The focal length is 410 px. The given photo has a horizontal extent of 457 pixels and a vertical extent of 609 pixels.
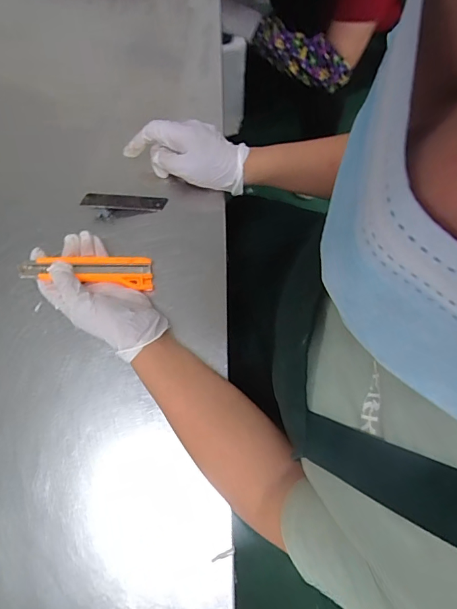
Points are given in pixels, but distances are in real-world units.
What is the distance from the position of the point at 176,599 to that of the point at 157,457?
5.20 inches

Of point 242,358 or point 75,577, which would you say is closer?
point 75,577

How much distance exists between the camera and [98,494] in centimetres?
42.8

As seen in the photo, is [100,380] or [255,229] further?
[255,229]

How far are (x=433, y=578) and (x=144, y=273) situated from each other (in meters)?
0.388

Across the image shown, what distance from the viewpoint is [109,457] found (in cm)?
43.8

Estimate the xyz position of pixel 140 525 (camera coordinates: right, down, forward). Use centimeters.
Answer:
(-9.1, 22.8, 42.2)

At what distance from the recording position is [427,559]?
187mm

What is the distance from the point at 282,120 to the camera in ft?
4.105

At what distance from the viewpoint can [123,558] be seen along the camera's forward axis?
410mm

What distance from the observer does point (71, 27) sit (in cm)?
60.8

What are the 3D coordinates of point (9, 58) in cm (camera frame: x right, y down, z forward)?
(-32.2, -36.3, 60.2)

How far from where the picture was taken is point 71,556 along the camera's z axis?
1.351ft

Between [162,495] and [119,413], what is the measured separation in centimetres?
9.8

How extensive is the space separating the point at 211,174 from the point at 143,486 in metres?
0.360

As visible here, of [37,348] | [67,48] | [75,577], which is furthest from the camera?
[67,48]

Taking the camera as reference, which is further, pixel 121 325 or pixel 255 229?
pixel 255 229

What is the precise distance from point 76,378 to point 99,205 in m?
0.209

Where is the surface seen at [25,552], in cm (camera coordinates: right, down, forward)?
(-21.1, 25.8, 42.5)

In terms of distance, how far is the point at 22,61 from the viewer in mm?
606

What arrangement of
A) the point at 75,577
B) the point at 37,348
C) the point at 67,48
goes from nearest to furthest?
the point at 75,577 → the point at 37,348 → the point at 67,48

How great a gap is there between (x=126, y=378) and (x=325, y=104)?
1.113 metres

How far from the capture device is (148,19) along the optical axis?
619 mm
